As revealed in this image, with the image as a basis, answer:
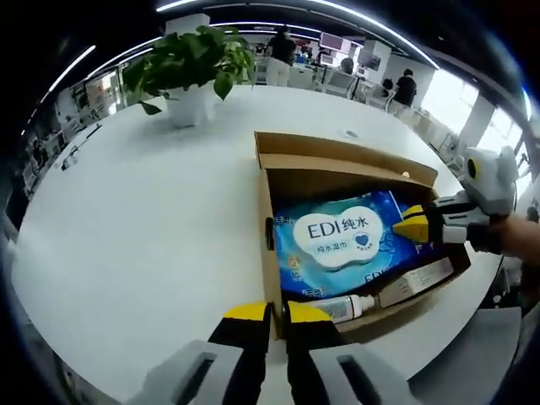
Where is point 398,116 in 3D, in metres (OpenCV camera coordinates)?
(2.330, -2.007, 2.430)

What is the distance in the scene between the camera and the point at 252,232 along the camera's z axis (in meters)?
0.24

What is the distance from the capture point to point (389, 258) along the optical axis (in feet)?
0.56

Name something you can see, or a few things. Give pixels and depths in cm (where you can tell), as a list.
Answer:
- blue wet wipes pack (337, 240): 18.9 cm
- white round table (143, 218): 22.3 cm
- slim carton (418, 282): 14.4 cm
- open cardboard shoe box (263, 210)
- potted plant (189, 72)
- white bottle (341, 306): 15.8 cm

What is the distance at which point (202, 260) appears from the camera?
204mm

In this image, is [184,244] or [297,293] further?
[184,244]

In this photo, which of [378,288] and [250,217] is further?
[250,217]

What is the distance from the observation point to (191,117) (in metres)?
0.38

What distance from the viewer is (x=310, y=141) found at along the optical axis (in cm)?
30.7

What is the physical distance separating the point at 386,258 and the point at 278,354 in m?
0.16

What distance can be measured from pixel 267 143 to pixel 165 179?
0.20m

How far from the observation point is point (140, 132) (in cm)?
38.9

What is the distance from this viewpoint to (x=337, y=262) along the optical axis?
6.92 inches

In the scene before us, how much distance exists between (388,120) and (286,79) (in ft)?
6.81

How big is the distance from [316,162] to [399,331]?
29.7cm

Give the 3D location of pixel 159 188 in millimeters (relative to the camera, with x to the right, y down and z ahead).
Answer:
(-213, -55, 262)

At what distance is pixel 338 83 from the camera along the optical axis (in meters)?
1.93

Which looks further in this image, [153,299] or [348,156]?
[348,156]
